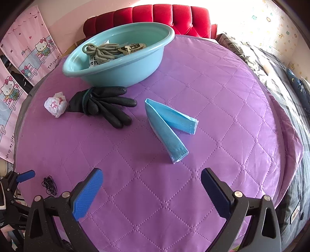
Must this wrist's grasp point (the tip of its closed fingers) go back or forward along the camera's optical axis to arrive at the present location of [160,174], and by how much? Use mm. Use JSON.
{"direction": "forward", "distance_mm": 35}

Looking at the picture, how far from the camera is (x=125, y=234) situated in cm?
13.3

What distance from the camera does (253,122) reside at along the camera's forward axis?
16.9 cm

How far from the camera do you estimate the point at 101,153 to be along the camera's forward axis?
19.1 cm

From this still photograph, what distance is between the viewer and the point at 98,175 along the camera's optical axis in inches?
3.82

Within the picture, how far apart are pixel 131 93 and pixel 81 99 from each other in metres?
0.106

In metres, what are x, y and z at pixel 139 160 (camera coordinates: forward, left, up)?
(0.177, 0.020, -0.039)

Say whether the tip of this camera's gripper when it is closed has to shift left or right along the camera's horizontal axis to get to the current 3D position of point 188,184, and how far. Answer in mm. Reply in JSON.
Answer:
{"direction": "right", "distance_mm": 49}

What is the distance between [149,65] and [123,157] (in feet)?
0.576

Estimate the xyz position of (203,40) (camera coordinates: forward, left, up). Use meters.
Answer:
(0.315, -0.190, 0.355)

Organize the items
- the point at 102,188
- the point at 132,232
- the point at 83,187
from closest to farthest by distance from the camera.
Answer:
the point at 83,187 < the point at 132,232 < the point at 102,188

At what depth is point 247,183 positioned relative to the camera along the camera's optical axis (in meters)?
0.132

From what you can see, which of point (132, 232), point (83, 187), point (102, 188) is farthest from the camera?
point (102, 188)

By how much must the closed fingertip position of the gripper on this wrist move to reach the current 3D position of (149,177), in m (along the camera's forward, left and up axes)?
(0.036, 0.006, -0.025)

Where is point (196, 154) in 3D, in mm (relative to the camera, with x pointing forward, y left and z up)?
(167, -64, -29)

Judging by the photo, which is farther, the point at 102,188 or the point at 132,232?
the point at 102,188

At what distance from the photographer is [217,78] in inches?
8.75

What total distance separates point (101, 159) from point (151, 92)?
15.9cm

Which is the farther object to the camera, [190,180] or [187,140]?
[187,140]

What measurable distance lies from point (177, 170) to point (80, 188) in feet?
0.421

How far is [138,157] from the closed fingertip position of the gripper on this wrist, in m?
0.056

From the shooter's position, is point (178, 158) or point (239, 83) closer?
point (178, 158)

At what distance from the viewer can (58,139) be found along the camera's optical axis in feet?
0.701

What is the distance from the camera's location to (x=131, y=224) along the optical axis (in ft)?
0.458

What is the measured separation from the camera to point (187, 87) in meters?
0.222

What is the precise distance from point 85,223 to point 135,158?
0.157m

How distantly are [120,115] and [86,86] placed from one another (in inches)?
7.06
